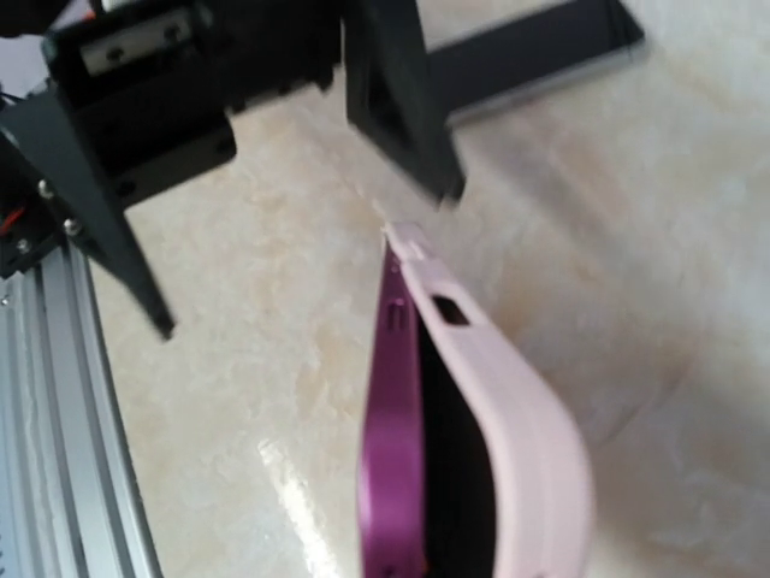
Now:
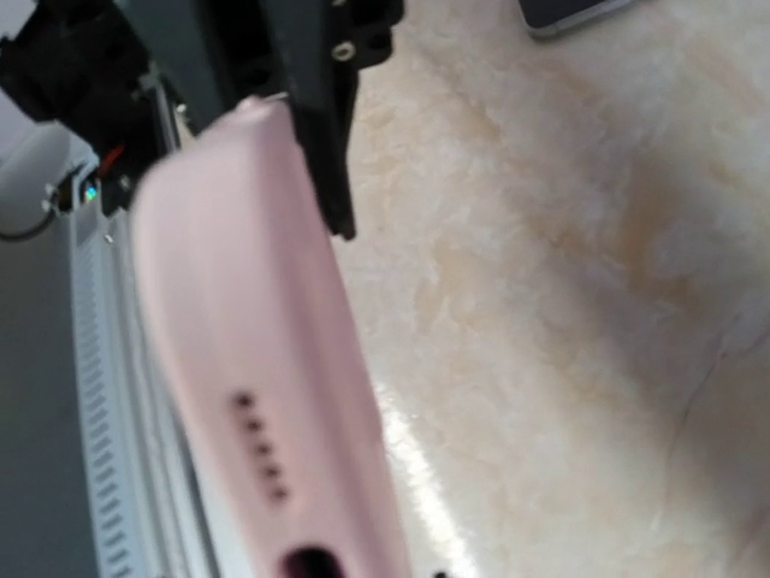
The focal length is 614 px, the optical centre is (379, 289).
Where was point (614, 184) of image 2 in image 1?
[485, 280]
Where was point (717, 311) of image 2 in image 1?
[575, 404]
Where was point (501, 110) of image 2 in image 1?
[385, 201]
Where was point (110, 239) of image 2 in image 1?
[4, 301]
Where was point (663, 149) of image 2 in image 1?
[533, 248]
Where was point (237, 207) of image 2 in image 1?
moved
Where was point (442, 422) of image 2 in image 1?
[319, 504]
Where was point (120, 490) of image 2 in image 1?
[10, 561]
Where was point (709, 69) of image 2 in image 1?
[580, 171]
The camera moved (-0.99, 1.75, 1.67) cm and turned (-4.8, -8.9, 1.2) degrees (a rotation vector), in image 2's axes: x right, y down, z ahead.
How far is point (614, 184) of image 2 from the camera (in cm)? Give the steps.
In image 1: (485, 280)
Lens distortion: too large to triangulate
Depth by eye ≈ 26.7 cm
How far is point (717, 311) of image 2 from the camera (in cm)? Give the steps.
In image 1: (575, 404)
Lens distortion: too large to triangulate
Depth by eye ≈ 22.0 cm
